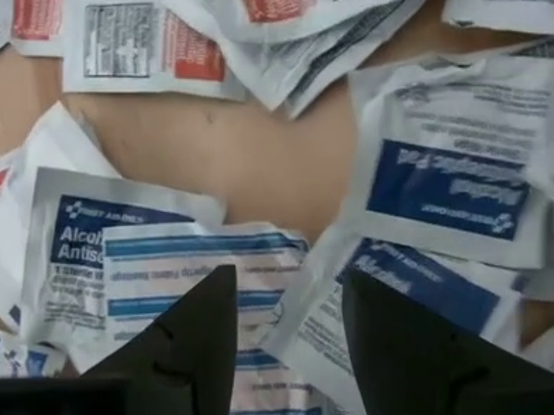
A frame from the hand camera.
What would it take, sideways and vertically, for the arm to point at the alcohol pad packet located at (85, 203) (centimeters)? left 5.7 cm, up 1.2 cm
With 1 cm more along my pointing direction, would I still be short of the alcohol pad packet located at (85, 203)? yes
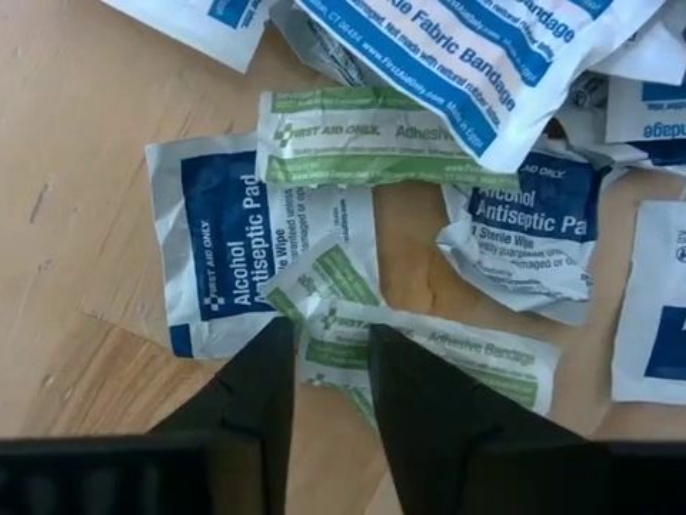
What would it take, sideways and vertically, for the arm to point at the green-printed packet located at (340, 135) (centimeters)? right 0.0 cm, up 4.7 cm
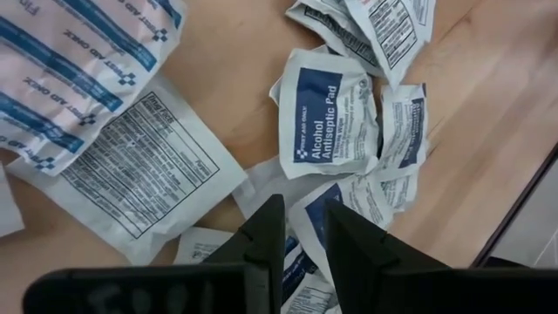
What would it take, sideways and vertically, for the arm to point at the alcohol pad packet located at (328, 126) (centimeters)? right 0.9 cm, up 2.8 cm
